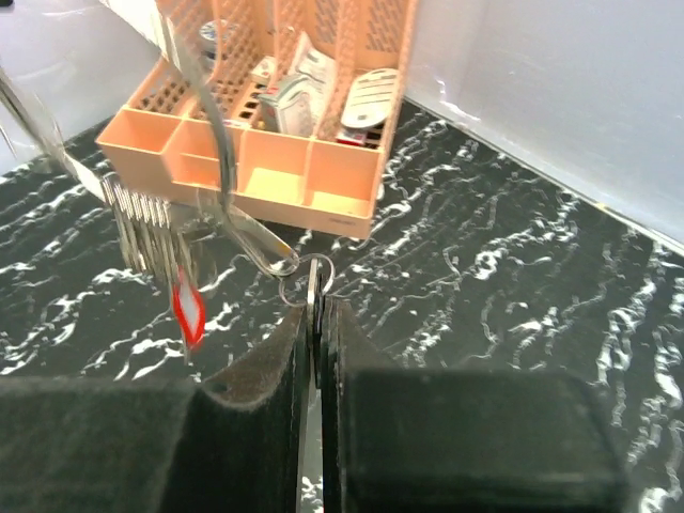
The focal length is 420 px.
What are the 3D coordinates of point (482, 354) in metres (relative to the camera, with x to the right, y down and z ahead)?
(0.147, 0.099, 0.441)

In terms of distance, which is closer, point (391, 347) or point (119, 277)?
point (391, 347)

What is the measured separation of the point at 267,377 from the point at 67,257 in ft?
1.72

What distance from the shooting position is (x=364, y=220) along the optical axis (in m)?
0.48

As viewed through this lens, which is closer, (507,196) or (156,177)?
(156,177)

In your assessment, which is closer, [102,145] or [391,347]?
[391,347]

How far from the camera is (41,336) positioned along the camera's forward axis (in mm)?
446

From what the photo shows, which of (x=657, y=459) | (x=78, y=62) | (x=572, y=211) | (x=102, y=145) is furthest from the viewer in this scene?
(x=78, y=62)

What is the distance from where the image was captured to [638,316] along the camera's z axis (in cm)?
46.6

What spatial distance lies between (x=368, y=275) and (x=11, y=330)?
0.39m

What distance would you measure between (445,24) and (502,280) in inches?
14.54

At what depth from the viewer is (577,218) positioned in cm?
54.1

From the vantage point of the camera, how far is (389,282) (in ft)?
1.60

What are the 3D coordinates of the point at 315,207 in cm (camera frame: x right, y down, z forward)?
(-3.2, -6.1, 49.1)

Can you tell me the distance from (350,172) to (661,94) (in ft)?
1.17

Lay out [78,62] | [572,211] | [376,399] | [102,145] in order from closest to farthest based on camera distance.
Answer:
[376,399] < [102,145] < [572,211] < [78,62]

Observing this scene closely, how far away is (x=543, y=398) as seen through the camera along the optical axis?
0.123ft

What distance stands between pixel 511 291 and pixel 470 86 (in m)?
0.32

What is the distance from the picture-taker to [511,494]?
35mm

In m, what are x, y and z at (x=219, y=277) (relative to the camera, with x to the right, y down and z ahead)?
(-0.143, 0.020, 0.487)

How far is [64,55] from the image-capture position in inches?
22.39

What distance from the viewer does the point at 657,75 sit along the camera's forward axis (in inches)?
17.77

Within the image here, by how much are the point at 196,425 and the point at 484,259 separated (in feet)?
1.65
